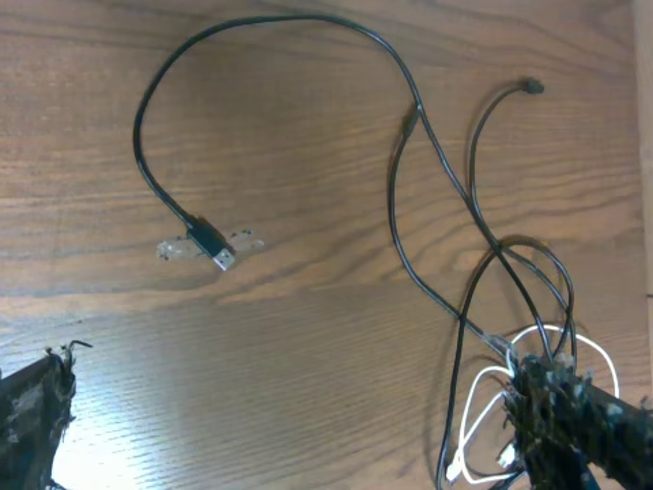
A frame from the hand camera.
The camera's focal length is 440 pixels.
measured distance the small plug at pixel (212, 245) to the spot at pixel (555, 226):
367 millimeters.
the spot at pixel (555, 226) camera depth:
492 millimeters.
the spot at pixel (366, 98) to the spot at pixel (36, 129) straight line:
261 millimeters.
depth of the small plug at pixel (212, 245):
326 millimeters.
the spot at pixel (36, 129) range from camera:
279 millimeters.
farthest of the spot at pixel (291, 358) and the spot at pixel (614, 172):
The spot at pixel (614, 172).
